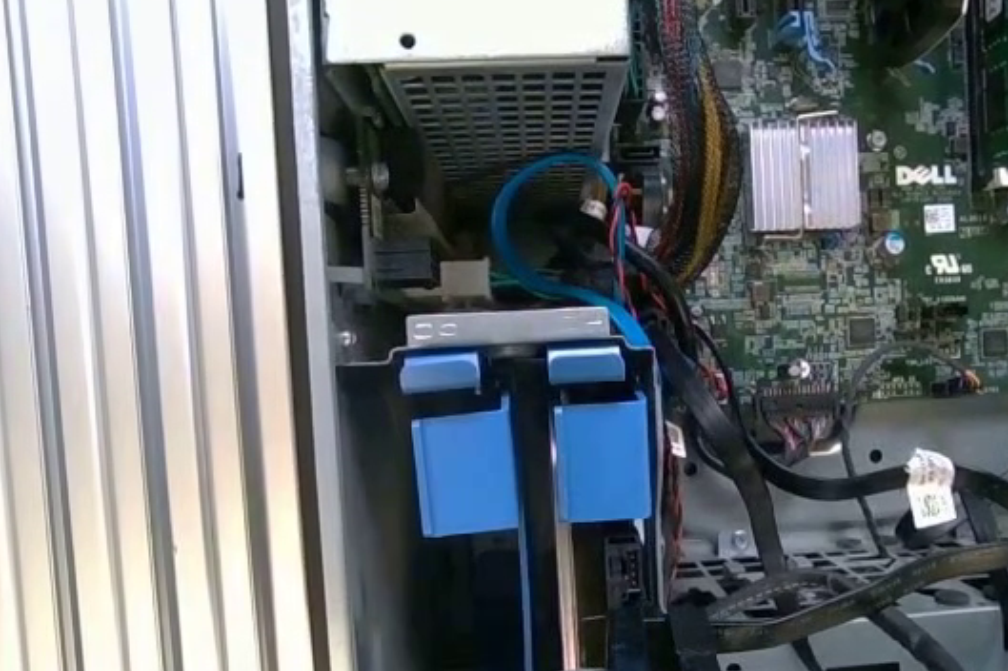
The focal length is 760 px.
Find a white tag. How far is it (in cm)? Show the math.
Pixel: (930, 471)
Edge pixels: (928, 452), (934, 524)
Size in pixels = √((934 − 928)² + (524 − 452)²) = 72 px
Actual size ≈ 2.0 cm
Distance = focal length × actual size ÷ size in pixels = 760 × 2.0 ÷ 72 = 21.1 cm
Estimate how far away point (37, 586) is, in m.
0.31
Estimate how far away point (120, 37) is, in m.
0.30
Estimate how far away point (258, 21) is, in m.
0.31
